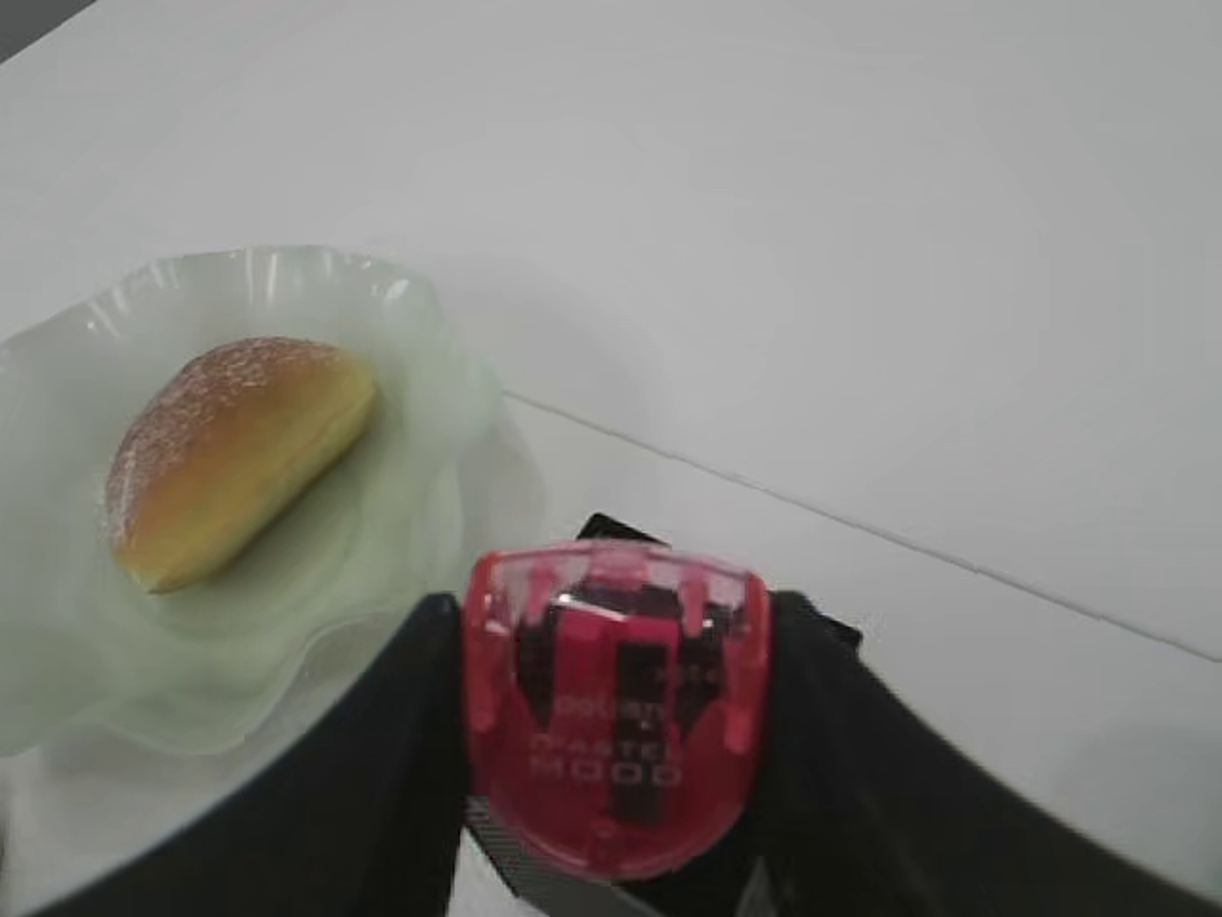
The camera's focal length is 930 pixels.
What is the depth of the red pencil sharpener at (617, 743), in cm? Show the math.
True span ≈ 4.0 cm
Endpoints: (617, 539), (617, 879)
Span in pixels = 879 − 539 = 340 px
Depth = focal length × true span ÷ span in pixels = 930 × 4.0 ÷ 340 = 10.9 cm
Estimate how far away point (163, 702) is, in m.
0.30
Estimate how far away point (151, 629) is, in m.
0.35
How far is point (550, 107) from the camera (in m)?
0.55
